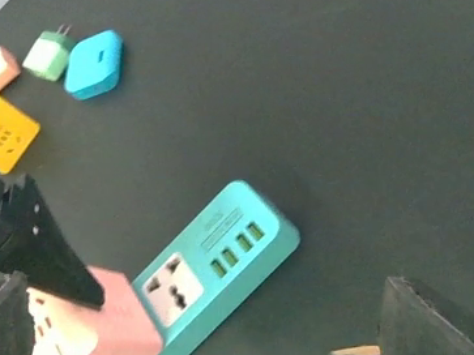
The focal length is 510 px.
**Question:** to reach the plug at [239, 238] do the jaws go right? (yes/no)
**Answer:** yes

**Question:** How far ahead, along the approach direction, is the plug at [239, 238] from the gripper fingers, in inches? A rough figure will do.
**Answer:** approximately 7 inches

